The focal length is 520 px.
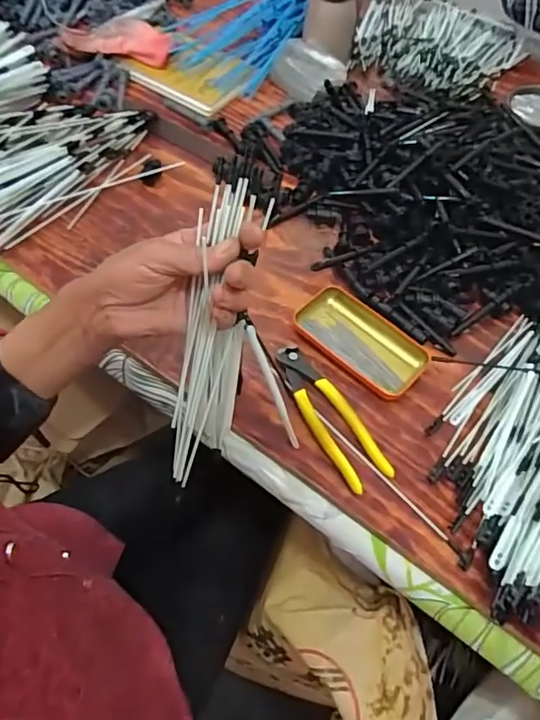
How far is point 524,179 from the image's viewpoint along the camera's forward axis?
2.346 feet

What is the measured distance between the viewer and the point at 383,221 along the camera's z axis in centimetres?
66.2

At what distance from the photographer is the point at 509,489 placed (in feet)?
1.523

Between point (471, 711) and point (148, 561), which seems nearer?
point (471, 711)

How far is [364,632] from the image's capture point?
546 mm

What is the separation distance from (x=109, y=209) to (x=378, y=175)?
1.182 ft

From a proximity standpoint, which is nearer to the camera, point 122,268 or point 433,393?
point 122,268

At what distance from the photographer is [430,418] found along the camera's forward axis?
54.3 centimetres

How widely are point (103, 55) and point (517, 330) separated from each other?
2.533ft

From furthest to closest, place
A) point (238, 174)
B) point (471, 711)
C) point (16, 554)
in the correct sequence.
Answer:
point (471, 711) > point (238, 174) > point (16, 554)

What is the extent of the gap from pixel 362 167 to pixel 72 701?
0.659m

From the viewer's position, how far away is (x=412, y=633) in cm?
52.9

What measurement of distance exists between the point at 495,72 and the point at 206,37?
0.514 meters

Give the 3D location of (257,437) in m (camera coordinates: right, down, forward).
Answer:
(-0.012, 0.077, 0.518)

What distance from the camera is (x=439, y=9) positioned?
1.025 meters

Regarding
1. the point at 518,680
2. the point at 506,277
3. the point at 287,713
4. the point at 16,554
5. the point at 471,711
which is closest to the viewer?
the point at 16,554

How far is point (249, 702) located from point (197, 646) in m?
0.455

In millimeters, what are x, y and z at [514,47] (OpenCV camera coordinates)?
(467, -597, 997)

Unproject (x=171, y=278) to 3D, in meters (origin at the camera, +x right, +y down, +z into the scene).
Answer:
(-0.072, -0.060, 0.382)

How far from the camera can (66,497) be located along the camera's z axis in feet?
2.260

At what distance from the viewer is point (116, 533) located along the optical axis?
2.246 feet

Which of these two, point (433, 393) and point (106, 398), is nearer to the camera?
point (433, 393)

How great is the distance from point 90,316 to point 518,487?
396mm
